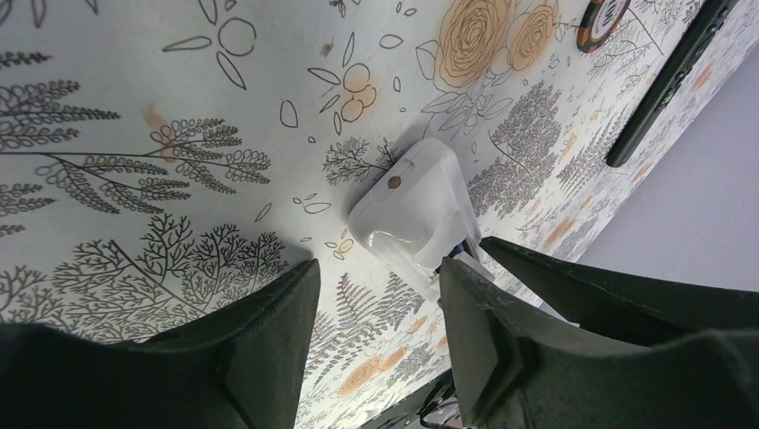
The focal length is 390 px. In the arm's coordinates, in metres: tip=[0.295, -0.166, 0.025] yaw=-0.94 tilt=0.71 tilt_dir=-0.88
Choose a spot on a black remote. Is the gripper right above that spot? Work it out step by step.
Black remote: pixel (707, 22)
Going straight down, the gripper lands at: (349, 241)
Error right in the image ≈ 0.334 m
Error up in the image ≈ 0.008 m
Image right, in the arm's axes = (cos(yaw), sin(yaw)) = (cos(-0.94), sin(-0.94)) = (0.590, -0.808)
Image up, in the arm's axes = (-sin(yaw), cos(yaw)) = (0.808, 0.590)
Move = error right × image right + error up × image up = 0.334 × (0.590, -0.808) + 0.008 × (0.808, 0.590) = (0.204, -0.265) m
Target = tip + move = (0.295, -0.166) + (0.204, -0.265) = (0.499, -0.431) m
Distance to move = √(0.204² + (-0.265)²) = 0.334 m
Lined up (within 0.02 m)? 0.334 ≥ 0.02, so no
